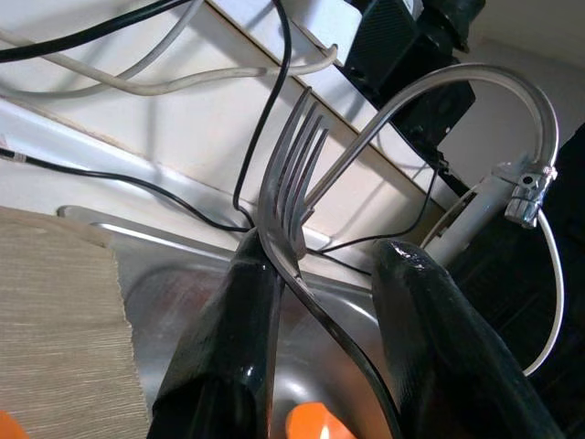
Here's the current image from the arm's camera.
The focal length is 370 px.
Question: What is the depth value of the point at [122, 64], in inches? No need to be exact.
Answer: 13 in

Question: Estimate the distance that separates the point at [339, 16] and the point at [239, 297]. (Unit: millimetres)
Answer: 366 mm

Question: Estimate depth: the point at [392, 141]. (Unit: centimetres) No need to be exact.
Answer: 54 cm

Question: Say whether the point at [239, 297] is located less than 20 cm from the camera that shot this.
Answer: Yes

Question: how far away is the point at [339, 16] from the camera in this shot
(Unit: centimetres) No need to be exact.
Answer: 36 cm

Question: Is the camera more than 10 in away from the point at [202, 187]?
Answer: Yes

